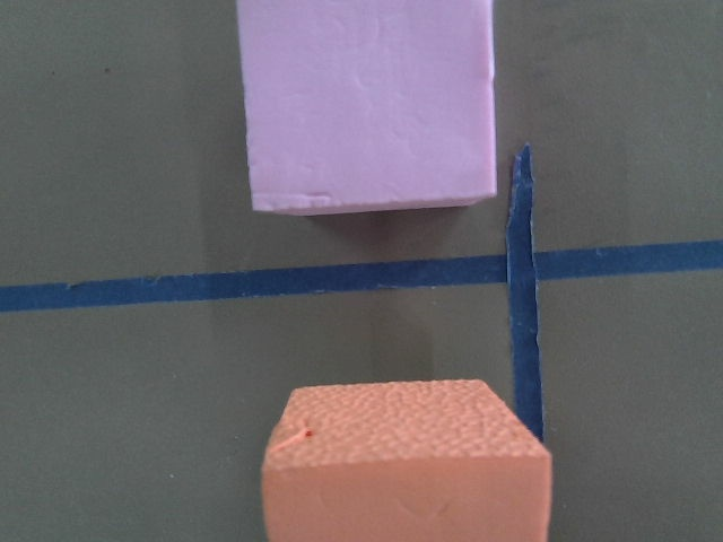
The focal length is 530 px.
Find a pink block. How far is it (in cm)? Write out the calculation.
Location: (369, 102)
Edges: (246, 107), (492, 102)
Span in pixels = sqrt((492 - 246)**2 + (107 - 102)**2) = 246 px
Real span ~ 5.9 cm
Depth = focal length * real span / span in pixels = 530 * 5.9 / 246 = 12.7 cm
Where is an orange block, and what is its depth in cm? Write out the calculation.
Location: (395, 462)
Edges: (264, 461), (550, 461)
Span in pixels = 550 - 264 = 286 px
Real span ~ 5.1 cm
Depth = focal length * real span / span in pixels = 530 * 5.1 / 286 = 9.5 cm
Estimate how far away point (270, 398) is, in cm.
19.5
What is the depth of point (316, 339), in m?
0.19
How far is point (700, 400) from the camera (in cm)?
18.1
